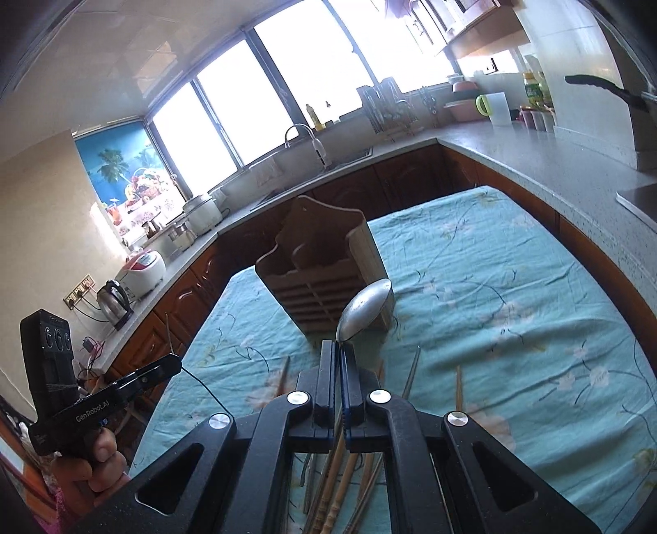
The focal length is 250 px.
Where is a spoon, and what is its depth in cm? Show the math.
Position in the image: (366, 308)
Edge pixels: (352, 299), (374, 320)
Apparent span = √((374 - 352)² + (320 - 299)²) = 30 px
Actual span ≈ 1.5 cm
Depth = focal length × actual span / apparent span = 250 × 1.5 / 30 = 12.5 cm
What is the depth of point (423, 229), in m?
0.48
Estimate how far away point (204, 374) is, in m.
0.42
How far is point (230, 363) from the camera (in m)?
0.41
